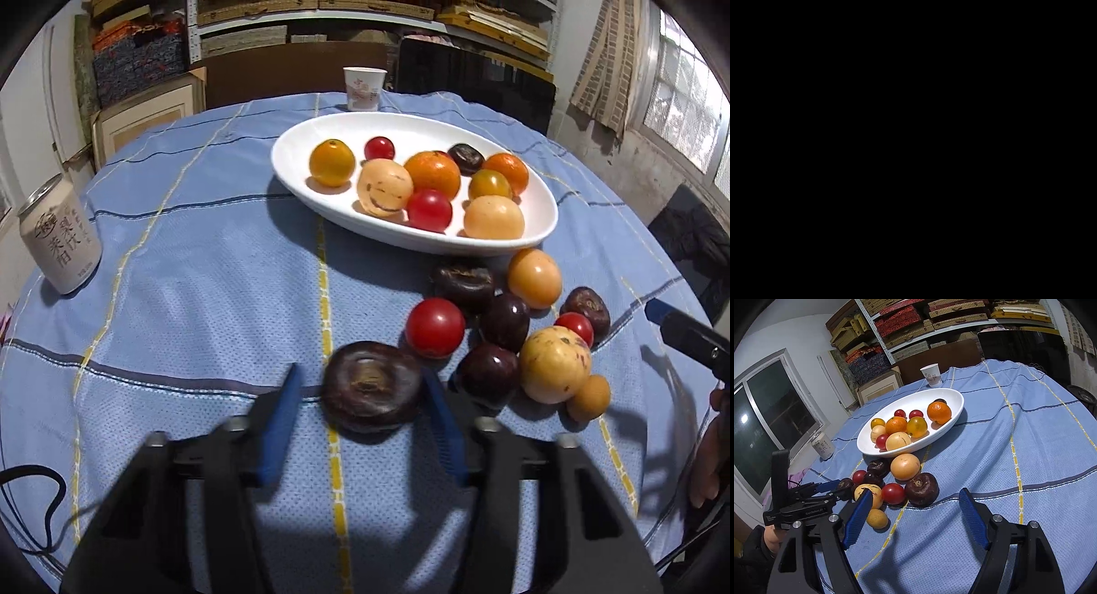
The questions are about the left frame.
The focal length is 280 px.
front-most of the white oval dish near column 411, row 128, the dark purple-brown round fruit near column 372, row 386: The dark purple-brown round fruit.
the red tomato near column 434, row 327 width across: 0.028 metres.
the paper cup near column 364, row 89 depth (from camera): 0.368 metres.
